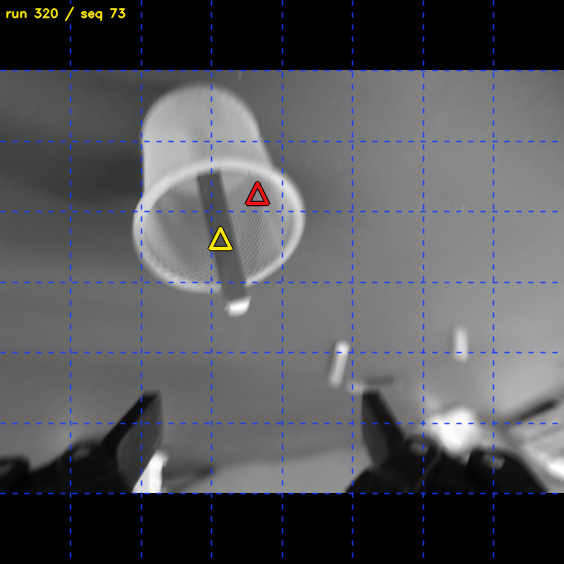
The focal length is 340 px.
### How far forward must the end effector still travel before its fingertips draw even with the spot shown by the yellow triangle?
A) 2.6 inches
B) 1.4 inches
B

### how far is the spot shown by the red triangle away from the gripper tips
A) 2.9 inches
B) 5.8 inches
B

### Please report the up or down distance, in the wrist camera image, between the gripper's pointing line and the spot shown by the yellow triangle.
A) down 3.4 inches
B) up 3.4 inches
B

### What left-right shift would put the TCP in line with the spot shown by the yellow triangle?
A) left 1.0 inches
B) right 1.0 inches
A

